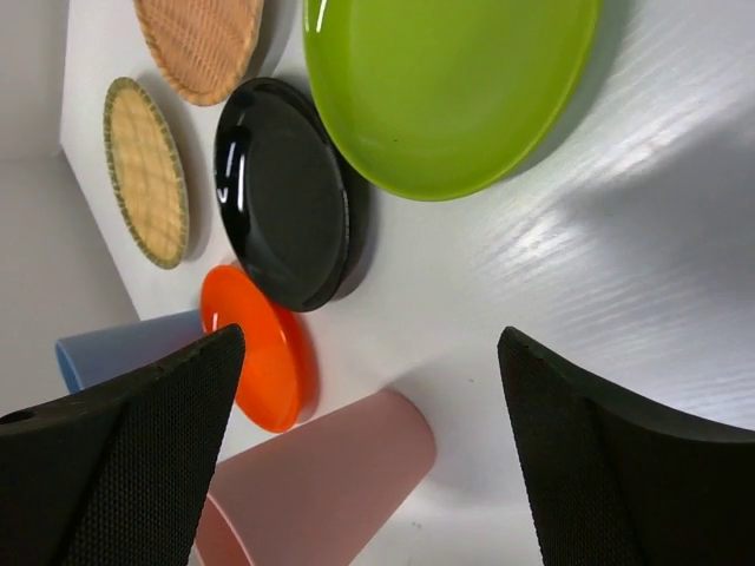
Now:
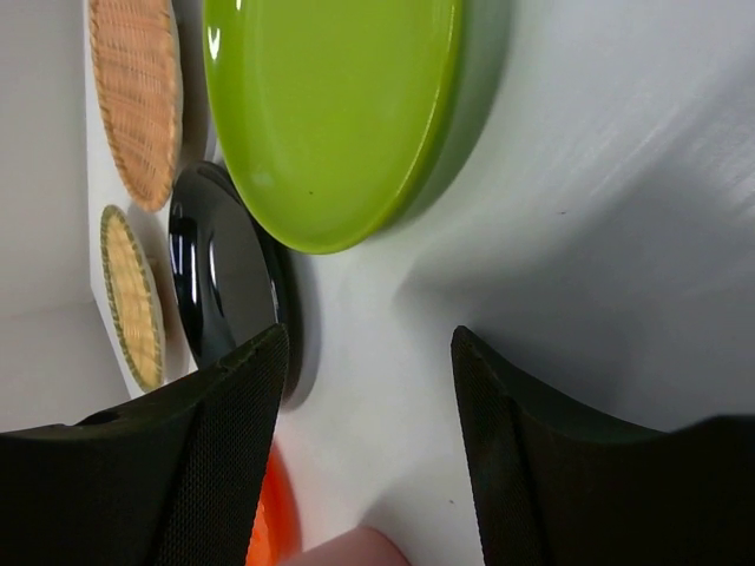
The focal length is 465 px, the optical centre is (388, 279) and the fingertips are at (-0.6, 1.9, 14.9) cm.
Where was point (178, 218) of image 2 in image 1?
[235, 125]
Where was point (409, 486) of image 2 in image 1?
[442, 363]
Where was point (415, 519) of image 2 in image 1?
[438, 387]
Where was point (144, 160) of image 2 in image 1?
[185, 47]
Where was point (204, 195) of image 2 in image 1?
[271, 110]
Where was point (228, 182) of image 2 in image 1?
[311, 112]
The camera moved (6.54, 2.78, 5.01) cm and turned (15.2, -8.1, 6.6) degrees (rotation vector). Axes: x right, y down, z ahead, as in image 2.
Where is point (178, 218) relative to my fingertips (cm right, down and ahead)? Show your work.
Match in image 1: (235, 125)
Lens distortion: small
Corrected for the turn = (235, 125) rotated by (-15.2, 8.1, -6.6) degrees = (302, 270)
Disparity in x = 302 - 178 = 124 px
Pixels from centre = 302 - 388 = -86 px
Depth = (focal length * move right - pixels from centre * move ahead) / disparity = (465 * 6.54 - (-86) * 5.01) / 124 = (3041.1 - (-430.86)) / 124 = 3471.96 / 124 = 28.0 cm
Right of the camera = (x - centre x) * depth / focal length = (178 - 388) * 28.0 / 465 = -12.6 cm
Down from the camera = (y - centre y) * depth / focal length = (218 - 279) * 28.0 / 465 = -3.7 cm
Offset = (right, down, depth) - fingertips = (-12.6, -3.7, 28.0) - (-0.6, 1.9, 14.9) = (-12.0, -5.6, 13.1) cm
Between the fingers? no
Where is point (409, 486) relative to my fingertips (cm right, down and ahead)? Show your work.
Match in image 1: (442, 363)
Lens distortion: small
Corrected for the turn = (442, 363) rotated by (-15.2, 8.1, -6.6) degrees = (537, 493)
Disparity in x = 537 - 409 = 128 px
Pixels from centre = 537 - 388 = 149 px
Depth = (focal length * move right - pixels from centre * move ahead) / disparity = (465 * 6.54 - 149 * 5.01) / 128 = (3041.1 - 746.49) / 128 = 2294.61 / 128 = 17.9 cm
Right of the camera = (x - centre x) * depth / focal length = (409 - 388) * 17.9 / 465 = 0.8 cm
Down from the camera = (y - centre y) * depth / focal length = (486 - 279) * 17.9 / 465 = 8.0 cm
Offset = (right, down, depth) - fingertips = (0.8, 8.0, 17.9) - (-0.6, 1.9, 14.9) = (1.4, 6.1, 3.0) cm
Between the fingers? no
